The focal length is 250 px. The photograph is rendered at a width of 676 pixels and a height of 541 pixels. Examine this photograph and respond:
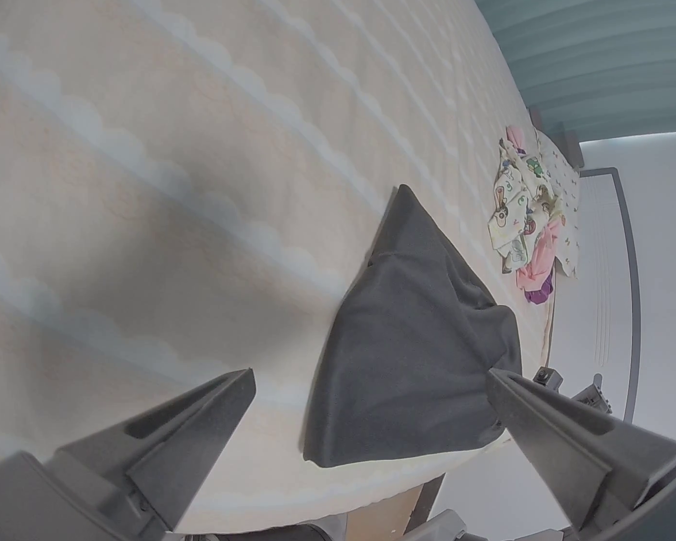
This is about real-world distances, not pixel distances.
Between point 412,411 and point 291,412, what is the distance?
12.4 cm

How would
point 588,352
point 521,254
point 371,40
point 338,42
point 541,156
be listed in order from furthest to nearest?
point 541,156
point 588,352
point 521,254
point 371,40
point 338,42

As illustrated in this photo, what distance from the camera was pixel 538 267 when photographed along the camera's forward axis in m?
0.464

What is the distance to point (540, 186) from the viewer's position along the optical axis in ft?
1.353

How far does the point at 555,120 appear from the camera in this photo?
1.118 metres

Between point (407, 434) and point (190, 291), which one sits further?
point (407, 434)

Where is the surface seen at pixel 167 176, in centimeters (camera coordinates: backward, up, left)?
(-10.4, 4.3, 8.3)

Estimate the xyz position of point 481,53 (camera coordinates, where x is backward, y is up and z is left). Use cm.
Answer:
(-44.8, 56.5, -35.9)

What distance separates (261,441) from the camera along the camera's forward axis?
13.3 centimetres

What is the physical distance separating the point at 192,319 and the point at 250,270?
39 mm

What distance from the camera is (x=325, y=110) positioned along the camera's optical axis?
0.526 feet

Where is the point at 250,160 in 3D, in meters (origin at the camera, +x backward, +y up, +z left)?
(-0.130, 0.060, 0.050)

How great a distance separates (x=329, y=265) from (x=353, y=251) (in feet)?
0.080

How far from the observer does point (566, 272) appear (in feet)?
3.038

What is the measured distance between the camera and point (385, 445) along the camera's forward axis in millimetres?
186

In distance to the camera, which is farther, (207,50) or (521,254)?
(521,254)

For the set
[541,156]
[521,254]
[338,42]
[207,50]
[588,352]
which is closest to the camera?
[207,50]

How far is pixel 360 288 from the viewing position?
17.8 cm

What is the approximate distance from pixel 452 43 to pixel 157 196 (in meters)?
0.521

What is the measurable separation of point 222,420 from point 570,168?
1.728 metres

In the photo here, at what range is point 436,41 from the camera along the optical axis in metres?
0.278

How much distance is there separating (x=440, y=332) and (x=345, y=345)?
113mm

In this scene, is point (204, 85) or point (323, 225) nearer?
point (204, 85)
